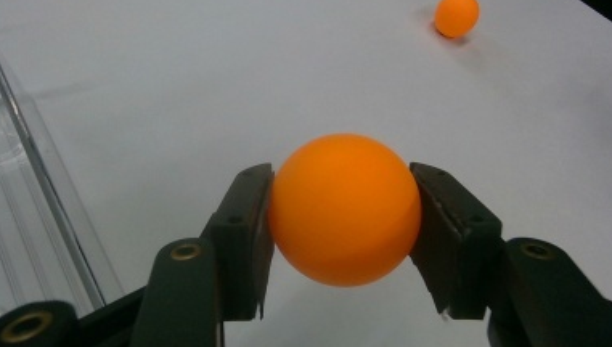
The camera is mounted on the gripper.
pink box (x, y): pink box not visible
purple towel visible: false
the spot at (5,28) compared to the bin wall, nearer: the bin wall
closer to viewer the held ball vs the spot at (349,122): the held ball
can see the loose ball: true
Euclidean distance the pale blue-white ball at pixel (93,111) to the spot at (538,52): no pale blue-white ball in view
